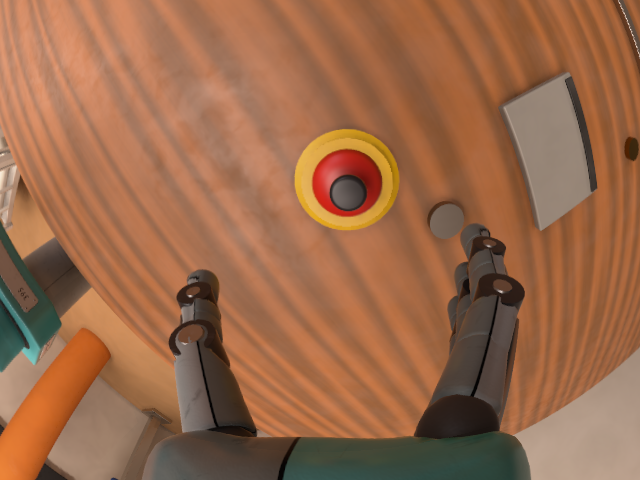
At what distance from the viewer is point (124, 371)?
1919 mm

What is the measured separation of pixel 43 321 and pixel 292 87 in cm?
56.5

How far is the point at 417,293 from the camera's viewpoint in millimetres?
317

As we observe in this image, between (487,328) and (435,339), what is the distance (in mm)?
353

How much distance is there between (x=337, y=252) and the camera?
11.77 inches

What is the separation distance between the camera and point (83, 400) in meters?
1.785

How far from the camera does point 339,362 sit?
1.259 feet

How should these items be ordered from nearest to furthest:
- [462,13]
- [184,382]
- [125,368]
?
[184,382], [462,13], [125,368]

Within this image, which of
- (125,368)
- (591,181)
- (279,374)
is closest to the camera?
(591,181)

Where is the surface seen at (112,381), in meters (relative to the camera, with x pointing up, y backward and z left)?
(-1.597, -2.111, 2.342)

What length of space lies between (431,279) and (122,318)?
52.0 centimetres

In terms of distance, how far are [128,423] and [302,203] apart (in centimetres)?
366.4

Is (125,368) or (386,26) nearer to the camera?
(386,26)

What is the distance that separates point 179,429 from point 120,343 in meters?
1.641

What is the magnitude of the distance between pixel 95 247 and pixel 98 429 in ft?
10.772

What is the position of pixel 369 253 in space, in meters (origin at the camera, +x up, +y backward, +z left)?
(-0.015, -0.297, -0.055)

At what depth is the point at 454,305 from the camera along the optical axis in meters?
0.117

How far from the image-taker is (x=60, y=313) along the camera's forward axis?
15.42 inches

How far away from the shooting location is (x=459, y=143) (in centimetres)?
23.5

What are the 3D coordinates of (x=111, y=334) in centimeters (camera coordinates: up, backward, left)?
(-77.6, -165.8, 171.3)

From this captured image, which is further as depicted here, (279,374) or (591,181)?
(279,374)

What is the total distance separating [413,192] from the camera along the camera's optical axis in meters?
0.262

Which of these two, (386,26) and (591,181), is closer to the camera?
(386,26)
